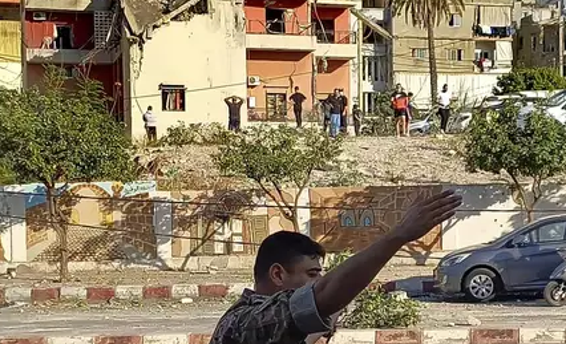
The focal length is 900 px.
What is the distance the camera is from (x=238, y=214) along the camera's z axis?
2270 centimetres

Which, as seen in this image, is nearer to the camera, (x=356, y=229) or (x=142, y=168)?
(x=356, y=229)

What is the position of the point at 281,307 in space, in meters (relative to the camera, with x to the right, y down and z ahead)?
(-0.01, 0.40, 2.63)

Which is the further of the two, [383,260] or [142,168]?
[142,168]

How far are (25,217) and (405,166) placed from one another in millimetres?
12056

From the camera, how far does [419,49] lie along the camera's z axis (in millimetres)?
66494

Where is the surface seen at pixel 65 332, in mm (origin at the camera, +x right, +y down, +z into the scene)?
(-3254, 2410, 13318)

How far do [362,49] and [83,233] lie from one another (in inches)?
1585

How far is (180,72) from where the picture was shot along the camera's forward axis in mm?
40726

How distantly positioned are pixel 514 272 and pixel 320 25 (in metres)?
33.5

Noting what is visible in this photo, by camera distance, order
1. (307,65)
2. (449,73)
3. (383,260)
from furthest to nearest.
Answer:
(449,73) → (307,65) → (383,260)

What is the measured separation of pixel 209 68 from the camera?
41.3m

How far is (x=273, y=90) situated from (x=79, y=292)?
28.4m

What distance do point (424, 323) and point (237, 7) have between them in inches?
1199

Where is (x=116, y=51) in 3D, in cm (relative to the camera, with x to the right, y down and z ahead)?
(-828, -601, 4407)

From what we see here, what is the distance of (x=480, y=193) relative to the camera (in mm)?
22835

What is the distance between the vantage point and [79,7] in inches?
1820

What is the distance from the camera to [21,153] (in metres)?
19.4

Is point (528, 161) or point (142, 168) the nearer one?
point (528, 161)

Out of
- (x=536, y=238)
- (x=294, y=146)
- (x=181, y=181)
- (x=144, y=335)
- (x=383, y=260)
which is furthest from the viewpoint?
(x=181, y=181)

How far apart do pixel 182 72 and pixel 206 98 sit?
164cm

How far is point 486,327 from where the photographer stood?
471 inches

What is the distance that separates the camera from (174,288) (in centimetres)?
1817
